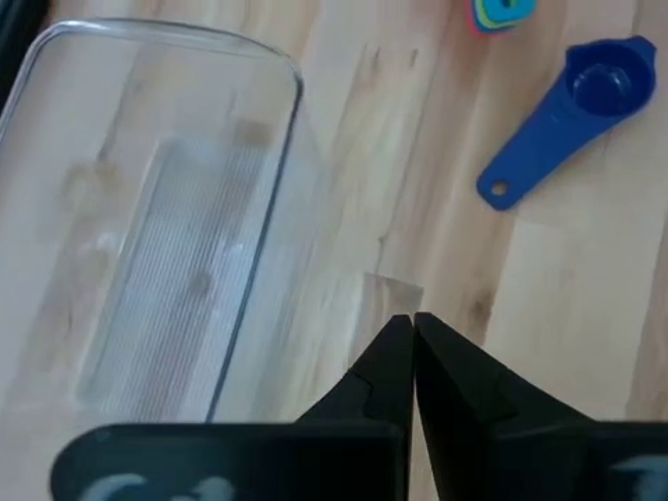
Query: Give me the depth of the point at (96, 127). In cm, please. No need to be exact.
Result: 36 centimetres.
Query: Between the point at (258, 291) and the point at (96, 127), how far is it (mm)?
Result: 186 millimetres.
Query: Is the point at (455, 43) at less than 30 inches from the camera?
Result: Yes.
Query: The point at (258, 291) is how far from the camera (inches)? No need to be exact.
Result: 12 inches.
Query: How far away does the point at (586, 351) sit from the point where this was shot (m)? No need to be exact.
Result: 0.26 metres.
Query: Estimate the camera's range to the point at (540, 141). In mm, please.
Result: 267 millimetres.
